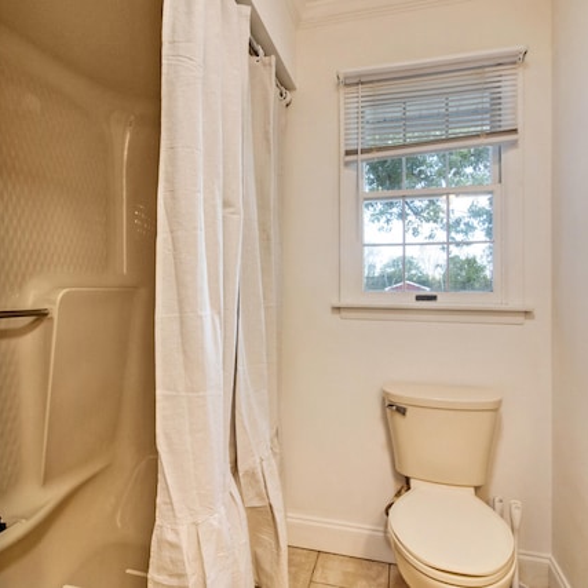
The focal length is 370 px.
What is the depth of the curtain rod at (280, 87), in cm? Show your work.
Opposite edges: (248, 39), (291, 104)
True span ≈ 34.0 cm
Span in the image = √((291 − 248)² + (104 − 39)²) = 78 px
Depth = focal length × true span ÷ span in the image = 370 × 34.0 ÷ 78 = 161.3 cm
